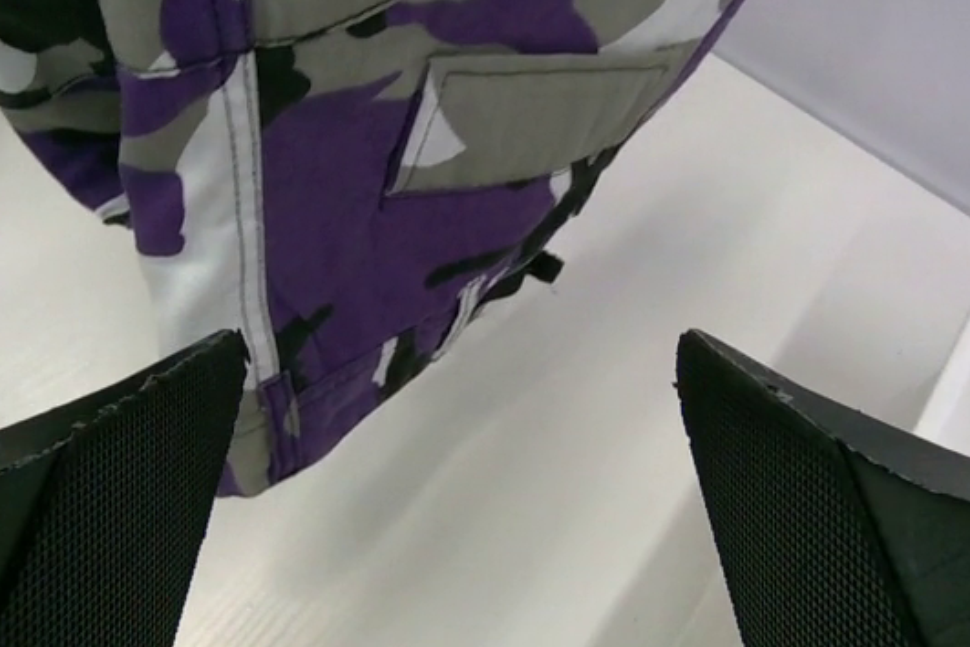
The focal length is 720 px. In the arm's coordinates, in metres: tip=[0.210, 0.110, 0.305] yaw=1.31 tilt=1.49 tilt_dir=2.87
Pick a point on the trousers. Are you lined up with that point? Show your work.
Trousers: at (364, 117)
Going straight down, the gripper lands at: (385, 598)
Gap right in the image ≈ -0.025 m
Gap up in the image ≈ 0.066 m
Image right, in the arm's axes = (cos(yaw), sin(yaw)) = (cos(1.31), sin(1.31)) = (0.258, 0.966)
Image up, in the arm's axes = (-sin(yaw), cos(yaw)) = (-0.966, 0.258)
Move = gap right × image right + gap up × image up = -0.025 × (0.258, 0.966) + 0.066 × (-0.966, 0.258) = (-0.070, -0.007) m
Goal = tip + move = (0.210, 0.110) + (-0.070, -0.007) = (0.140, 0.103) m
Distance to move = √((-0.070)² + (-0.007)²) = 0.070 m
Lined up (within 0.02 m)? 0.070 ≥ 0.02, so no
